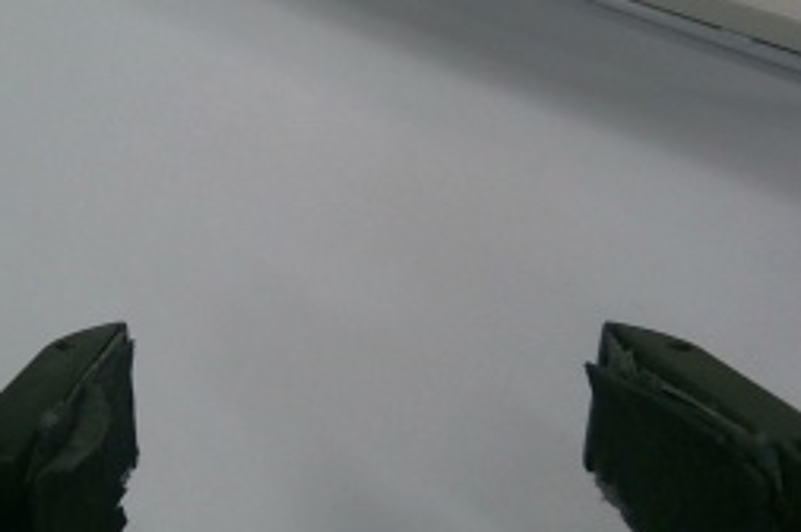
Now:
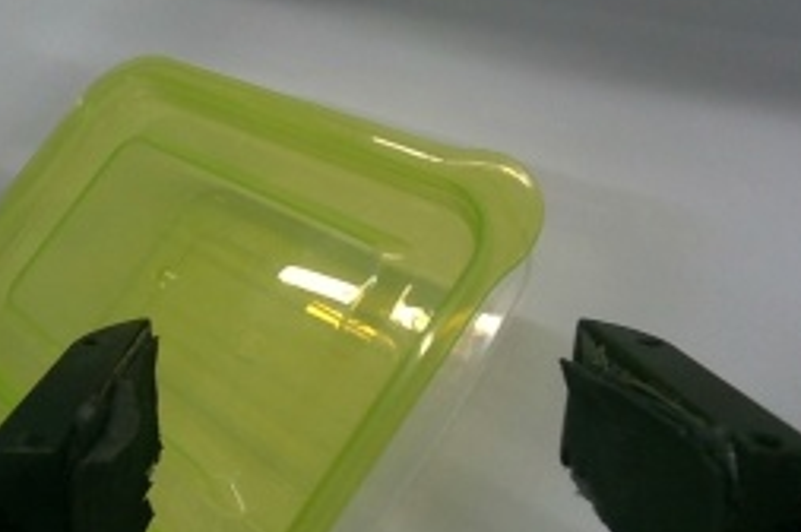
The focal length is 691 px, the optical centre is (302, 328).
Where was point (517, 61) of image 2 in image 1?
[355, 30]
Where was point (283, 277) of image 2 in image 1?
moved
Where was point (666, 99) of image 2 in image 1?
[462, 79]
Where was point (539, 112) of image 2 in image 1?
[365, 73]
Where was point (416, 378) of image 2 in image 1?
moved
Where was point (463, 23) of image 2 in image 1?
out of view
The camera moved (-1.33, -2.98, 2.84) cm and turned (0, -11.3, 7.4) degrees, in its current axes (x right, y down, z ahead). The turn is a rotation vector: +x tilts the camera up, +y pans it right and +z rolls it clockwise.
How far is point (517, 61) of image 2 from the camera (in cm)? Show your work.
In image 1: (355, 30)
Lens distortion: small
Without the rotation = (355, 30) rotated by (0, 11.3, -7.4) degrees = (455, 8)
Disparity in x = 455 − 517 = -62 px
Pixels from centre = 455 − 302 = 153 px
Depth = (focal length × move right − pixels from centre × move ahead) / disparity = (691 × (-1.33) − 153 × 2.84) / (-62) = (-919.03 − 434.52) / (-62) = -1353.55 / (-62) = 21.8 cm
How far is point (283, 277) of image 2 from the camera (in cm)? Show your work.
In image 1: it moved, so can't triangulate
Depth by eye ≈ 21.6 cm
